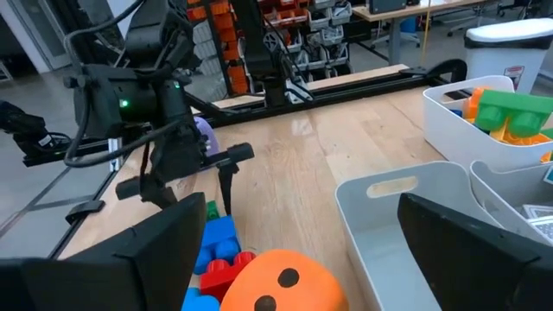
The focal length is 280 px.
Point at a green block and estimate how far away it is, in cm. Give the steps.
Pixel: (527, 109)
Edge pixels: (511, 132), (516, 94)
Size in pixels = sqrt((516 - 511)**2 + (132 - 94)**2) = 38 px
True size ~ 4.2 cm
Distance from the camera = focal length * true size / size in pixels = 280 * 4.2 / 38 = 30.9 cm
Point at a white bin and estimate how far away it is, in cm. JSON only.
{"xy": [507, 46], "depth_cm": 165.4}
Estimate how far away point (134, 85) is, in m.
0.30
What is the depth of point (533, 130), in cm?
29.9
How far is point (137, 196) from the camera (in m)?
0.49
